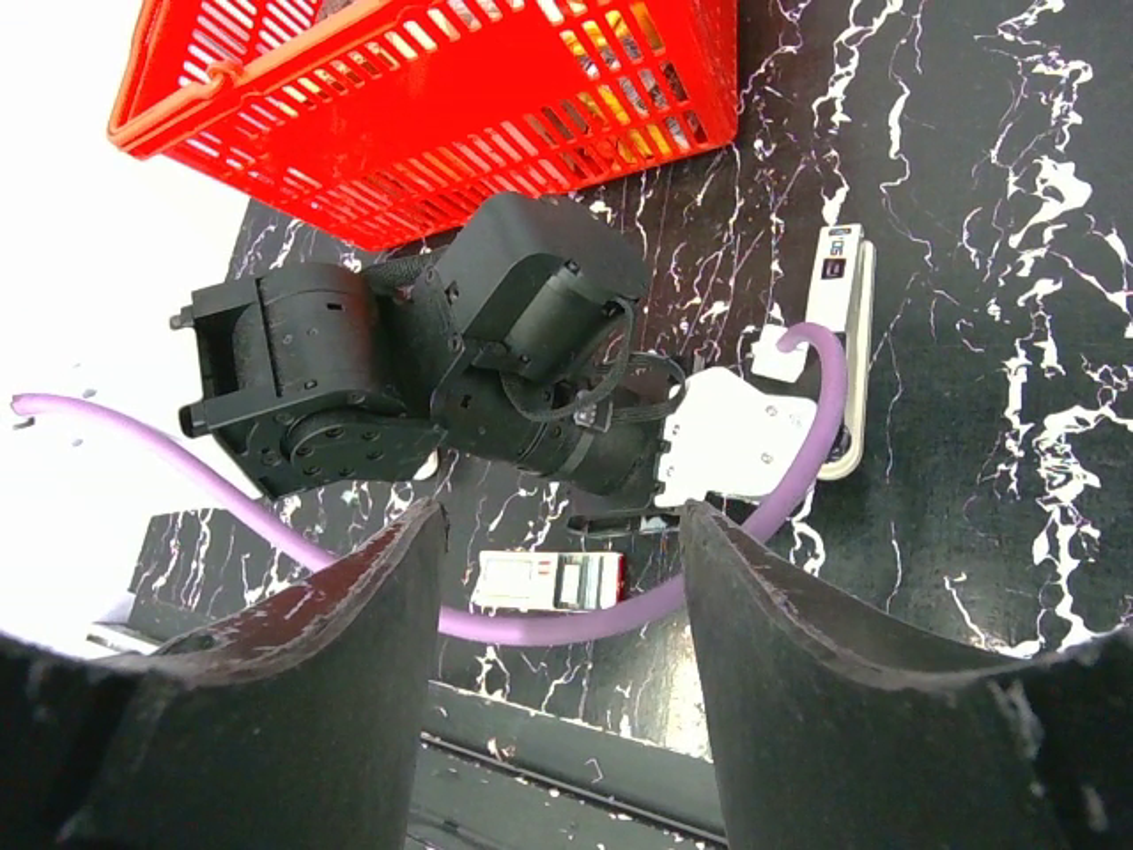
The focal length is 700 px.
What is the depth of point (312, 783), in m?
0.072
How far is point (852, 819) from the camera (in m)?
0.066
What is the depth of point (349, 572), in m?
0.102
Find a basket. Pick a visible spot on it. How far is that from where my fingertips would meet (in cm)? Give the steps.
Where the fingertips would meet: at (565, 523), depth ≈ 14.9 cm
Basket: at (376, 119), depth ≈ 48.4 cm
Forward = object depth − fingertip depth = 48.4 − 14.9 = 33.5 cm
Right of the fingertips ≈ -13.7 cm
Down from the fingertips ≈ -23.9 cm
Total distance = √(forward² + right² + down²) = √(33.5² + (-13.7)² + (-23.9)²) = 43.4 cm
